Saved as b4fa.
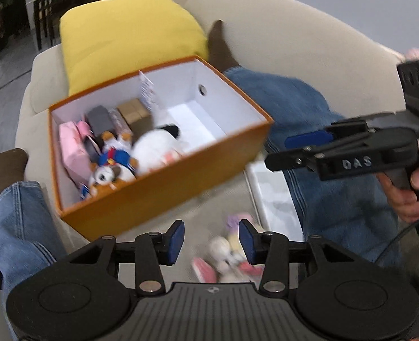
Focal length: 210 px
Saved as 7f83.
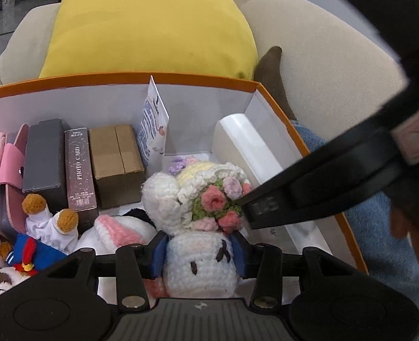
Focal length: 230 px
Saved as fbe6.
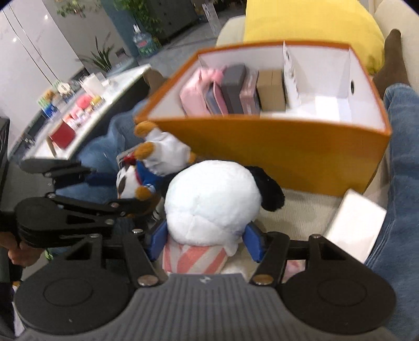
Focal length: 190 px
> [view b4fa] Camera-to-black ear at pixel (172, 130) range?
0.335 m
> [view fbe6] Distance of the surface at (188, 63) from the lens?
0.326 m
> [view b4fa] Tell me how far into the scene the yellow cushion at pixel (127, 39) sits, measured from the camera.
0.413 m
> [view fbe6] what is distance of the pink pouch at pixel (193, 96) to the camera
0.293 m
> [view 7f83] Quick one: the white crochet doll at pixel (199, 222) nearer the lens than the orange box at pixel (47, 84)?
yes
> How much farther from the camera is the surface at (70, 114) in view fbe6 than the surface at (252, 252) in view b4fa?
0.685 m
